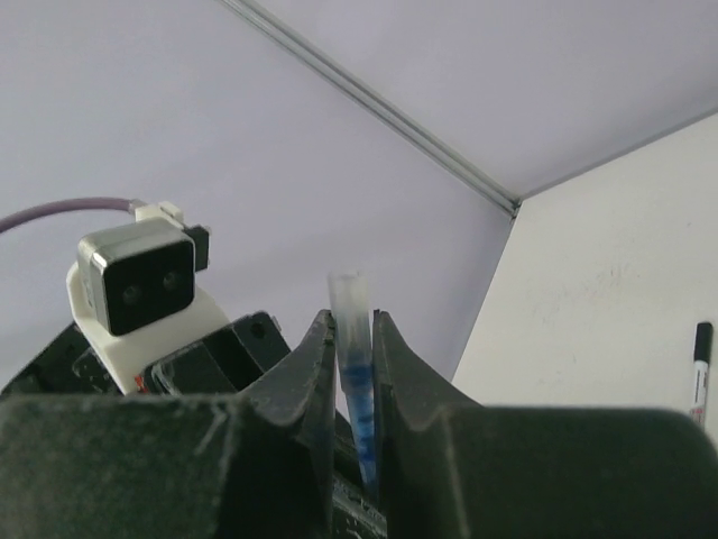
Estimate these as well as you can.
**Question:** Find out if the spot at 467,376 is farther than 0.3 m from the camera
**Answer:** yep

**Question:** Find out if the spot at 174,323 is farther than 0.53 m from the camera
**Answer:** nope

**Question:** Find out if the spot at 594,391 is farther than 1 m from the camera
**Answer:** nope

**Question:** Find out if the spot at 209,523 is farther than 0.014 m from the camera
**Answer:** yep

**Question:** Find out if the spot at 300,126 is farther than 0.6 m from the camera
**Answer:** yep

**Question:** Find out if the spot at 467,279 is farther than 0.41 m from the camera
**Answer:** yep

